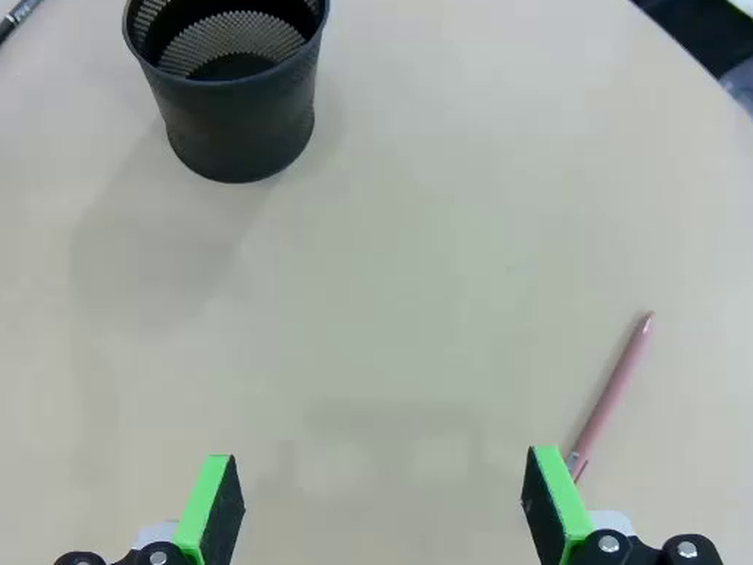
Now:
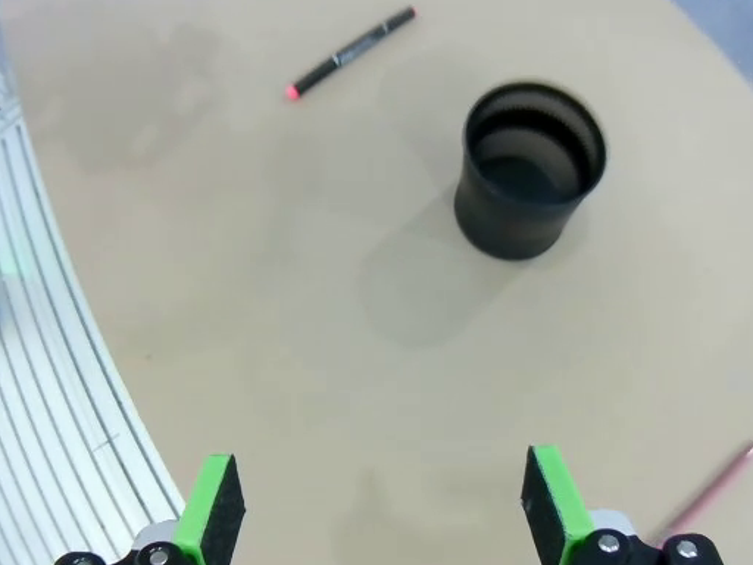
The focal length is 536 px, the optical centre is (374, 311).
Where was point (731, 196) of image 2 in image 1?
[526, 33]
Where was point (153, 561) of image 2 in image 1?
on the gripper
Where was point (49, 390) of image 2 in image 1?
out of view
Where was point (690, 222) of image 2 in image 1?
[482, 73]
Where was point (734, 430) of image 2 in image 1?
[616, 304]
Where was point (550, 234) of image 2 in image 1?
[295, 120]
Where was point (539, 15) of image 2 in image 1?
out of view
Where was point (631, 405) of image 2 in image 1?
[472, 314]
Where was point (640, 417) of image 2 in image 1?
[489, 325]
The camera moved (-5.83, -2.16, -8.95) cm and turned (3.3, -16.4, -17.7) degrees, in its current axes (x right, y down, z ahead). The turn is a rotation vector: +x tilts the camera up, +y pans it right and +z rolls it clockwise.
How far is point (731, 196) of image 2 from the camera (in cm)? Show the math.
Match in image 1: (526, 33)
Lens distortion: too large to triangulate
Depth by eye ≈ 36.5 cm
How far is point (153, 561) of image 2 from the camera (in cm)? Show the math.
Match in image 1: it moves with the camera, so can't triangulate
Depth by eye ≈ 9.4 cm
